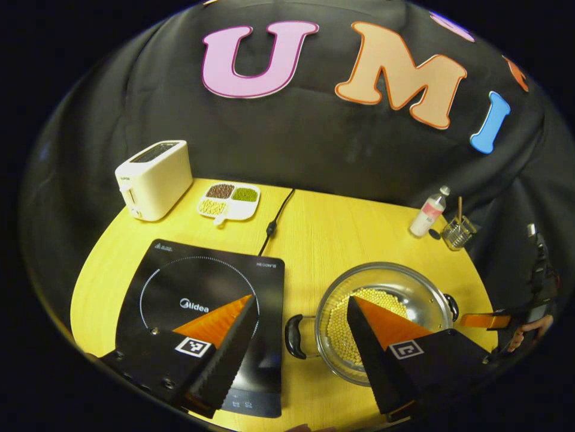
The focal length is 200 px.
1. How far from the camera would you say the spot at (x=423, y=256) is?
41.7 centimeters
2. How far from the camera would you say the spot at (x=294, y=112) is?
40.5 centimeters
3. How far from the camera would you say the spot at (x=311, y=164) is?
51.1 centimeters
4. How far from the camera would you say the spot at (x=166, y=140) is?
47.2 centimeters
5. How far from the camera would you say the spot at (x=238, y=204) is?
48.0 centimeters
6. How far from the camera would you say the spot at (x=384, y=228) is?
48.8 centimeters
